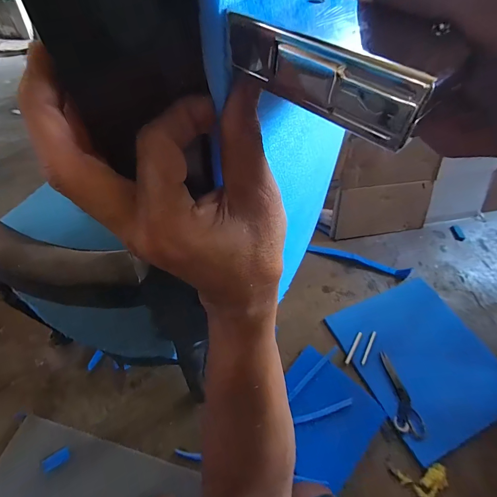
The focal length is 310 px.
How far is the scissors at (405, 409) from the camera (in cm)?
87.7
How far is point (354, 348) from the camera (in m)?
0.951
